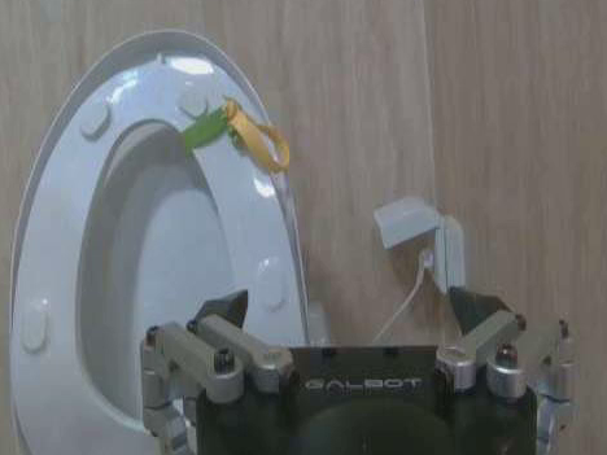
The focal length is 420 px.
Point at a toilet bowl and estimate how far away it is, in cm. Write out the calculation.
Location: (139, 231)
Opposite edges: (13, 259), (297, 248)
Apparent span = √((297 − 13)² + (259 − 248)²) = 284 px
Real span ≈ 37.8 cm
Distance = focal length × real span / apparent span = 420 × 37.8 / 284 = 55.9 cm
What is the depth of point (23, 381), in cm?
52.4
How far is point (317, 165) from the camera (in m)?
0.908
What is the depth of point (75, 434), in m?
0.536
